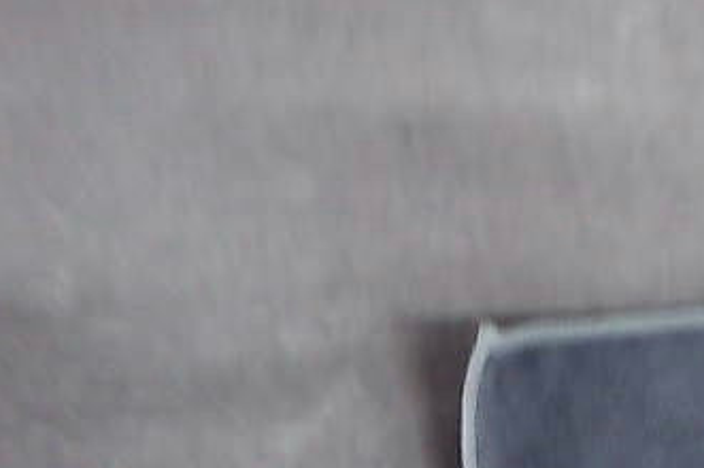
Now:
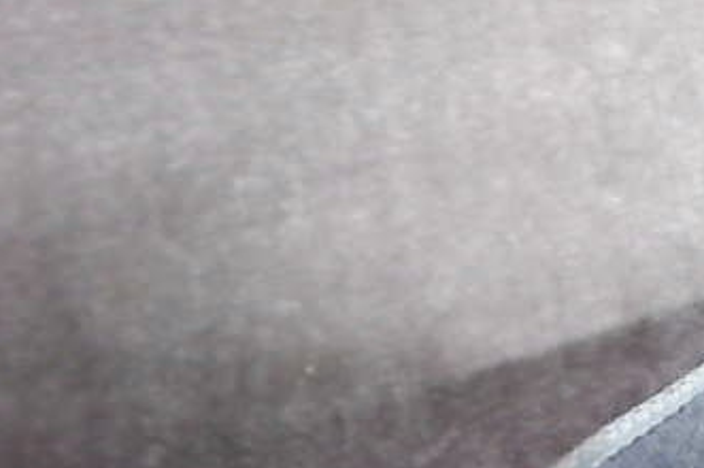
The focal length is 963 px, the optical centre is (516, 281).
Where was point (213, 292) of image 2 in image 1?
[403, 259]
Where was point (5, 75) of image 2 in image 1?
[338, 177]
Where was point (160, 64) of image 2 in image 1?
[389, 178]
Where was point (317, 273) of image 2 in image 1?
[444, 259]
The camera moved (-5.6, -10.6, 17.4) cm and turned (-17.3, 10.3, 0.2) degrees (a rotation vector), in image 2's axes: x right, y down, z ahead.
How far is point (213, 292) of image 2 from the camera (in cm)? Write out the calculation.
Match in image 1: (403, 259)
Lens distortion: small
Without the rotation = (403, 259) rotated by (17.3, -10.3, -0.2) degrees = (208, -50)
Shift in y = -50 − 292 = -342 px
Pixels from centre = -50 − 281 = -331 px
Depth = (focal length × move down − pixels from centre × move ahead) / shift = (963 × (-10.6) − (-331) × 17.4) / (-342) = (-10207.8 − (-5759.4)) / (-342) = -4448.4 / (-342) = 13.0 cm
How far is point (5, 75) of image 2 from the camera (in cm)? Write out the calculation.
Match in image 1: (338, 177)
Lens distortion: small
Without the rotation = (338, 177) rotated by (17.3, -10.3, -0.2) degrees = (124, -152)
Shift in y = -152 − 75 = -227 px
Pixels from centre = -152 − 281 = -433 px
Depth = (focal length × move down − pixels from centre × move ahead) / shift = (963 × (-10.6) − (-433) × 17.4) / (-227) = (-10207.8 − (-7534.2)) / (-227) = -2673.6 / (-227) = 11.8 cm
